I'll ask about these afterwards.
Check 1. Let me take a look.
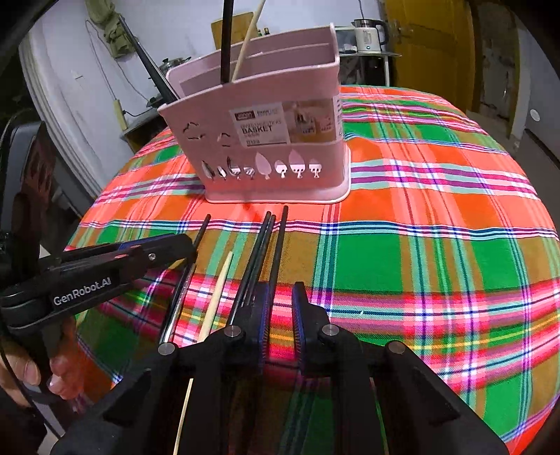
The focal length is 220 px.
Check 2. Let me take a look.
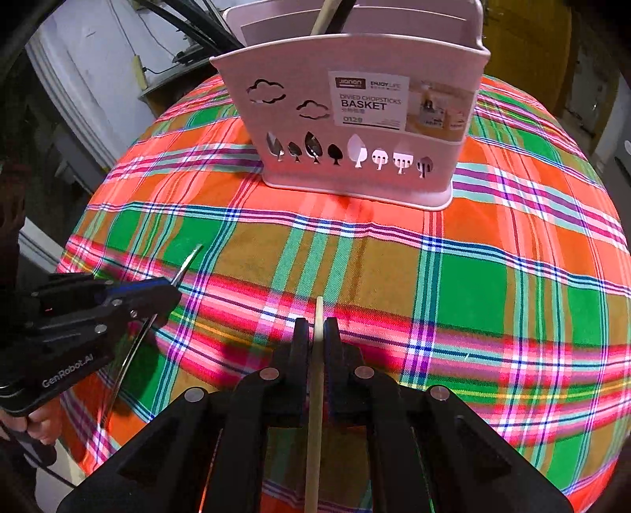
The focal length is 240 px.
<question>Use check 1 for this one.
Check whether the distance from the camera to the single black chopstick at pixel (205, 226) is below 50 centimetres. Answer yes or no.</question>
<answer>Yes.</answer>
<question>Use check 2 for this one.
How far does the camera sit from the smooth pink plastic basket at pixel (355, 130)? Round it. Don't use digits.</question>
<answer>Twelve centimetres.</answer>
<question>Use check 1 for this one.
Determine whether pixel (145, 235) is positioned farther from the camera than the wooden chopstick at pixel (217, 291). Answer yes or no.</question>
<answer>Yes.</answer>
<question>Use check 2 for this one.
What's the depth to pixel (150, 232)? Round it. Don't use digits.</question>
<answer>Eighteen centimetres.</answer>
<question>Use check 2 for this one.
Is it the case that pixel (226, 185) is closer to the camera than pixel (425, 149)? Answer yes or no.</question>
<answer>No.</answer>
